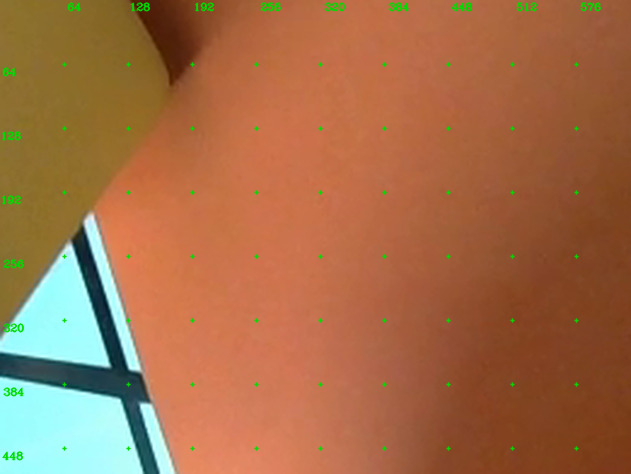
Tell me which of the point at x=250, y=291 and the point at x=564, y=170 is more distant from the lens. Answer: The farther one is the point at x=250, y=291.
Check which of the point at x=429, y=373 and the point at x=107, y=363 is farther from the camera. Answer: The point at x=107, y=363.
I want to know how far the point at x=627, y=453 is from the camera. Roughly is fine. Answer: Around 0.07m.
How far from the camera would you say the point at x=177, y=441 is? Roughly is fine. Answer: Somewhere near 0.11m.
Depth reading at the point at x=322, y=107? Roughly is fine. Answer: 0.08m.
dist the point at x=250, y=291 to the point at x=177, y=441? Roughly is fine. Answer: roughly 0.03m
